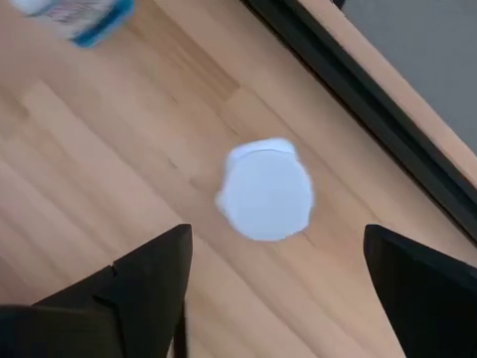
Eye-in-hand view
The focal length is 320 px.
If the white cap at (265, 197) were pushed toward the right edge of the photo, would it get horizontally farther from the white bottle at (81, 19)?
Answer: yes
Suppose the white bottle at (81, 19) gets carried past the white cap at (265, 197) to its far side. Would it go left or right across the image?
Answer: right
